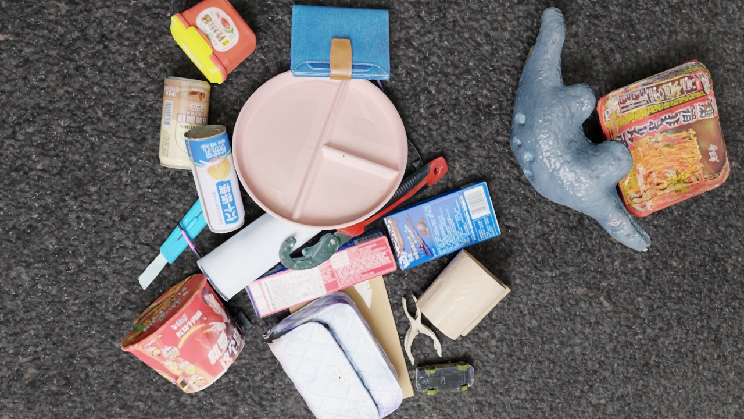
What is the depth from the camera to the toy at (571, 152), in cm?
73.6
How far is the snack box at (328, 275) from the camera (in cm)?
76.1
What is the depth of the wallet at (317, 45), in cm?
71.1
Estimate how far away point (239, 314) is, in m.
0.75
